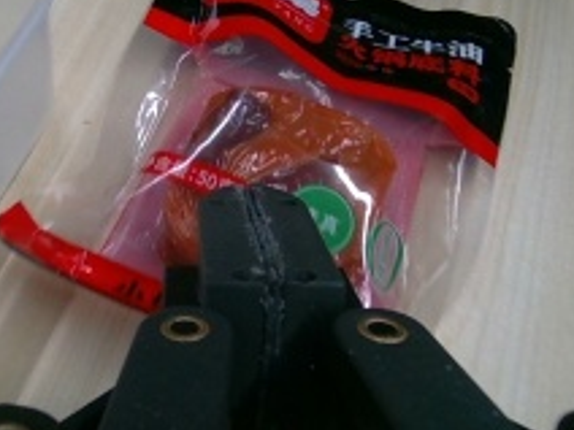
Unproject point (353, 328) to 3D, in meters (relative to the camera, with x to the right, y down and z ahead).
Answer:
(0.008, 0.014, 0.073)

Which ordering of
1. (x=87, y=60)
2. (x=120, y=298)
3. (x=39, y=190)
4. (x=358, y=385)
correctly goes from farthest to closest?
(x=87, y=60)
(x=39, y=190)
(x=120, y=298)
(x=358, y=385)

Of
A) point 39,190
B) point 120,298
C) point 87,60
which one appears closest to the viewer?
point 120,298

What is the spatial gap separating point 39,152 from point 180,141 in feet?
0.15

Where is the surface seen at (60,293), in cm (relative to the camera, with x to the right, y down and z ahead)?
(-5.8, 2.0, 14.5)

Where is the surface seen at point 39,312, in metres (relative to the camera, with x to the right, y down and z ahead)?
(-0.062, 0.025, 0.142)

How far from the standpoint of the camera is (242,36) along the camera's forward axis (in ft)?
0.57

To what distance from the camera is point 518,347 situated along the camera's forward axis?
0.17 metres

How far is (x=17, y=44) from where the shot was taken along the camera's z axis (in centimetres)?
11.8

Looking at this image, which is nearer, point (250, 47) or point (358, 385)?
point (358, 385)

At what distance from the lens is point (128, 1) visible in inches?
7.72

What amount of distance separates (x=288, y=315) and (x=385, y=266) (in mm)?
76

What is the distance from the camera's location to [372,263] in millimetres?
145

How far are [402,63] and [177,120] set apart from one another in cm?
7.2

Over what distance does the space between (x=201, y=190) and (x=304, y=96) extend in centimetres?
5.3

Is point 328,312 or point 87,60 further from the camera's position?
point 87,60

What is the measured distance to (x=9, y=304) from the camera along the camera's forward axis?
14.1 cm

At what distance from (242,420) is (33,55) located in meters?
0.10

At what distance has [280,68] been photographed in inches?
6.78

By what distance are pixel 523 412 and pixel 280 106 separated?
0.10 meters

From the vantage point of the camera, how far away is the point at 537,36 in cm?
22.4

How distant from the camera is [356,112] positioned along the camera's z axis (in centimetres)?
17.2

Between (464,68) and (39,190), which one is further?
(464,68)
